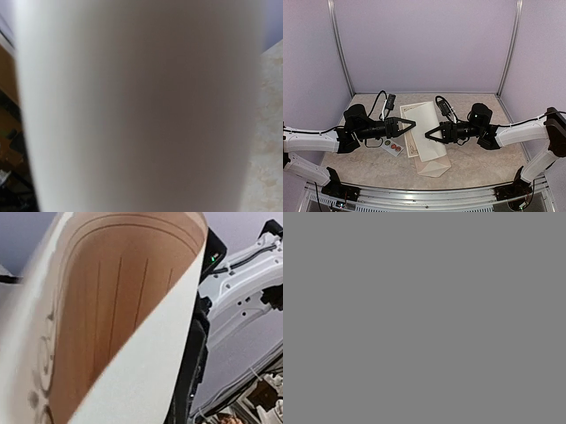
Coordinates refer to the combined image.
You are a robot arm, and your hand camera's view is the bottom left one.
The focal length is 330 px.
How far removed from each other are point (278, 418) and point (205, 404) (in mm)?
663

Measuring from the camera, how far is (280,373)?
817 millimetres

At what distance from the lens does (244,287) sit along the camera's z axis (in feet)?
1.321

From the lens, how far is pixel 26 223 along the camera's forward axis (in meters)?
0.708

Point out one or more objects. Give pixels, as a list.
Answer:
- letter (134, 390)

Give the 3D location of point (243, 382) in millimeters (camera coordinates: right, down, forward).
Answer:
(262, 165, 825)

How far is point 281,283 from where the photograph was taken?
454mm

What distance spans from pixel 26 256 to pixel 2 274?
98 mm

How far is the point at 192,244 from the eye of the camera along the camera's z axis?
0.134m

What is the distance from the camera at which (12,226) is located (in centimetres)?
71.0

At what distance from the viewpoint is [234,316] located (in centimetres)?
49.2

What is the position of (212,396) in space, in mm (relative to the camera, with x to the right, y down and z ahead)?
(190, 206, 854)

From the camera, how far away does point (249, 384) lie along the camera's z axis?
81.1 centimetres

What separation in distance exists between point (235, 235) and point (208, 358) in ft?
0.988
